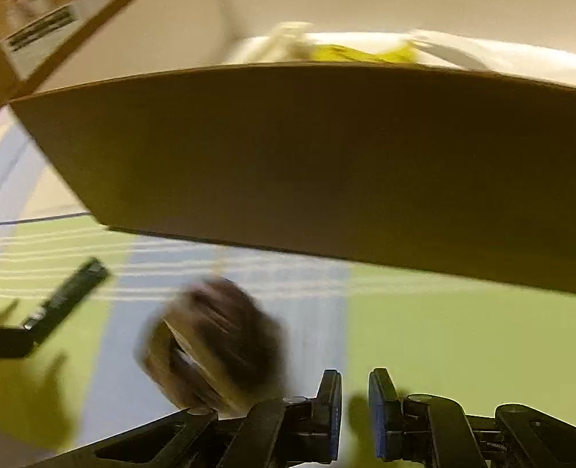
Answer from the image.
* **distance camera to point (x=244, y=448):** 7.3 centimeters
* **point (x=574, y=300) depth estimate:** 17.7 centimeters
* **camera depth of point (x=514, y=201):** 14.6 centimeters
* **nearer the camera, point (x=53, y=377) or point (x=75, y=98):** point (x=75, y=98)
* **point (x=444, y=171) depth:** 14.8 centimeters
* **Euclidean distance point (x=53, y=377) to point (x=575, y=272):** 29.1 centimeters
